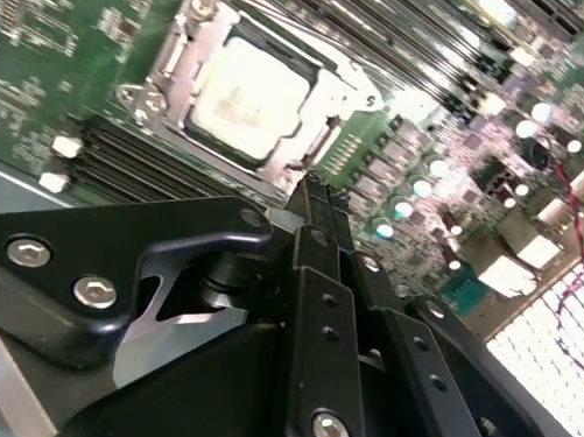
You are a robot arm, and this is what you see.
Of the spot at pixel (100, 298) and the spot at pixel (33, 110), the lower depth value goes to the spot at pixel (100, 298).
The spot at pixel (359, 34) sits 19.5 cm from the camera.
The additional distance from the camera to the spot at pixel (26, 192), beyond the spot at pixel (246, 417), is 15.3 cm.
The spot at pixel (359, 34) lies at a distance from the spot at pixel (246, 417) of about 17.1 cm.
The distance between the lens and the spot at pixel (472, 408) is 9.7 cm.
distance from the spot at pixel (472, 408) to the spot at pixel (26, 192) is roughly 21.3 cm
